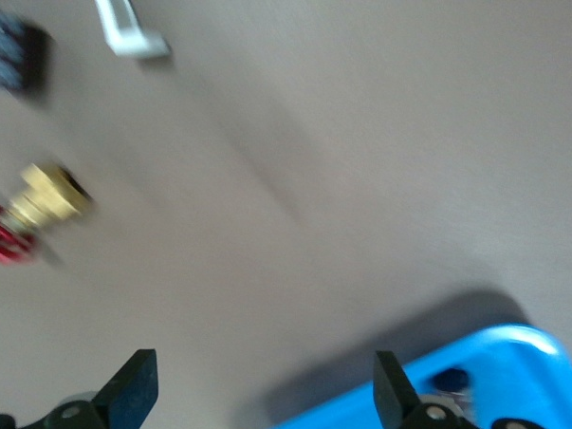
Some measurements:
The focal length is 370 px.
Question: How much does the wrist need to advance for the fingertips to be even with the white plastic block, in centimetres?
Answer: Roughly 8.0 centimetres ahead of the tips.

Question: Work out how much the end effector should move sideways and vertically to point at the red handle. Measure in centimetres.
Answer: I'd say 19.6 centimetres left and 4.7 centimetres up.

Question: Left/right offset of the white plastic block with respect to the end effector, in centimetres?
Answer: 8.9 centimetres left or so.

Question: How far forward is the red handle, measured from the fingertips along where the gripper points, in centimetres?
Answer: Around 10.7 centimetres to go.

Question: In the camera on the hand, the white plastic block is how much up or down from the gripper center line, in centimetres?
Answer: Moving 18.3 centimetres up aligns it.

